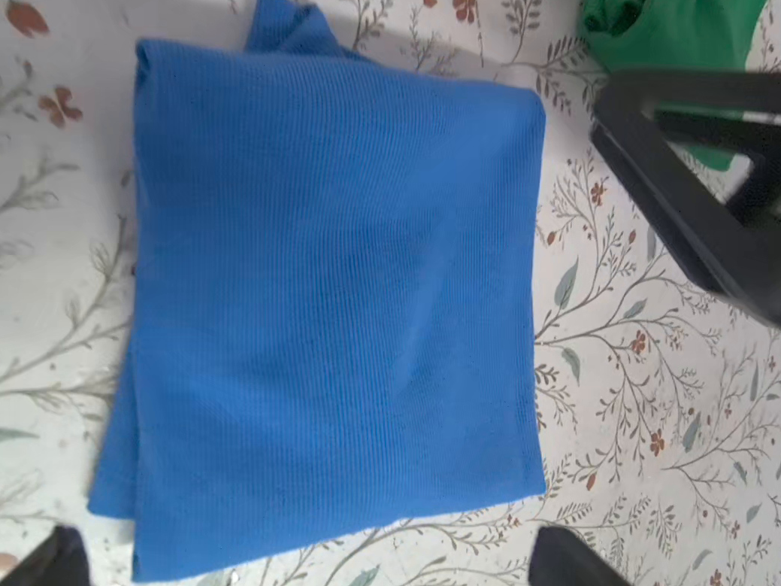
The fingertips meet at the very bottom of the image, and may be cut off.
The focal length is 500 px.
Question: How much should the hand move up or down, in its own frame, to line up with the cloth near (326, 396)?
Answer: 30 millimetres down

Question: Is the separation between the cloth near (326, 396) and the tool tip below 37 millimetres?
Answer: no

